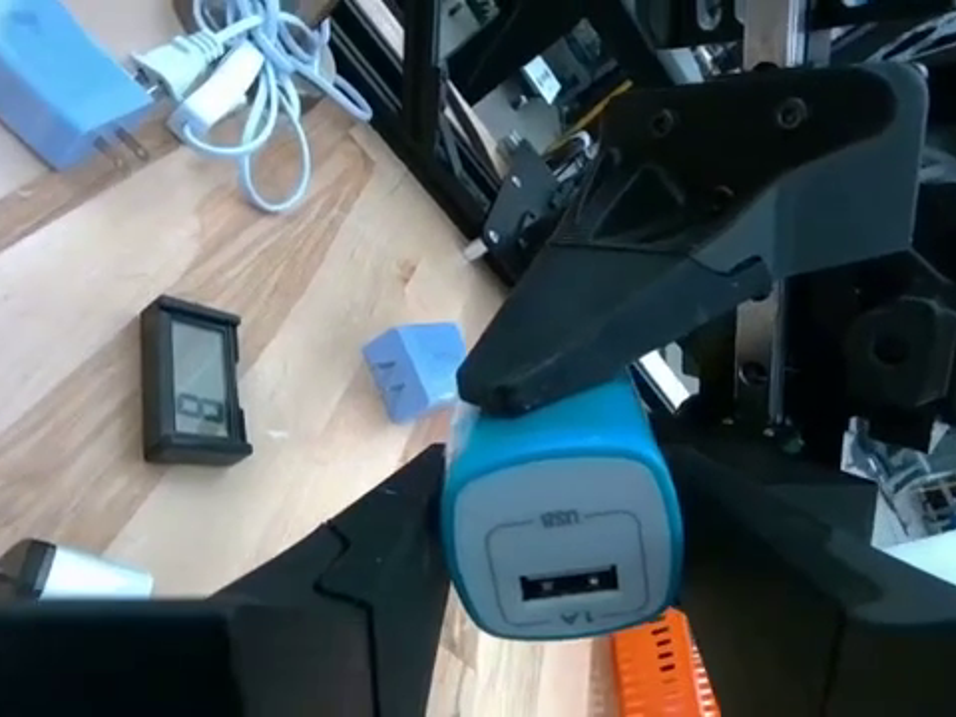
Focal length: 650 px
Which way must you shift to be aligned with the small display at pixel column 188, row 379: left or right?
It's left for the small display at pixel column 188, row 379.
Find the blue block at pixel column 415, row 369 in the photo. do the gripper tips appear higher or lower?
The gripper tips are lower in the photo.
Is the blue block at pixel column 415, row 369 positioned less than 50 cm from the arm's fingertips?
Yes.
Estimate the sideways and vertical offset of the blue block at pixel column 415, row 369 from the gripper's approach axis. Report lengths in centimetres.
In the end effector's frame, pointing the fingers straight at the blue block at pixel column 415, row 369 calls for a shift of 5.4 cm to the left and 6.5 cm down.
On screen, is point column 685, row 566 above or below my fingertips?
In the image, point column 685, row 566 is below the fingertips.
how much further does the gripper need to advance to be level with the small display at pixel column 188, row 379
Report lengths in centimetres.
Approximately 12.9 cm.
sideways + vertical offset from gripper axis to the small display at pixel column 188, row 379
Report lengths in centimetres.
You'd move 12.8 cm to the left and 3.6 cm down.
